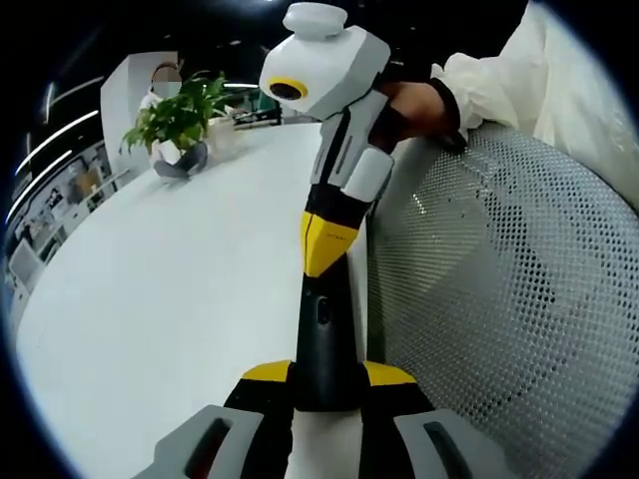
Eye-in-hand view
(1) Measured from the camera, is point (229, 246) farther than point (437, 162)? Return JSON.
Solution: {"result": true}
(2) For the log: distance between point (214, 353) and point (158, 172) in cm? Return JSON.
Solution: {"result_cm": 52.1}
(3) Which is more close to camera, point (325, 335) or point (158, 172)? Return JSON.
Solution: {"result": "point (325, 335)"}
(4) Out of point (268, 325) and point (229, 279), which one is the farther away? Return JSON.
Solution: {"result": "point (229, 279)"}
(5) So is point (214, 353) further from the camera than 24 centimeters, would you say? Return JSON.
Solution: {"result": false}
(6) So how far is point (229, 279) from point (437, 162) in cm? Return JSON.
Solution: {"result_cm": 22.5}
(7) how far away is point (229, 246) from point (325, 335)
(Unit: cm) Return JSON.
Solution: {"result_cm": 16.1}
